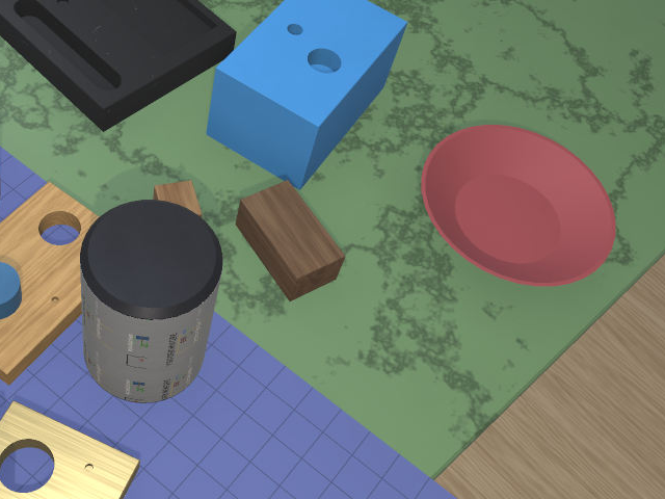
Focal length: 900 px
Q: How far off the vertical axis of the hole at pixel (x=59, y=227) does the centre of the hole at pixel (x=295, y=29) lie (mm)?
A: 210
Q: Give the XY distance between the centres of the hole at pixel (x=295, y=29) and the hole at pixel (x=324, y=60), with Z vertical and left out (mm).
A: 34
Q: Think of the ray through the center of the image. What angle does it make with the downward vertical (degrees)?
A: 36
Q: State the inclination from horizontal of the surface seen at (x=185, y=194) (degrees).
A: 0
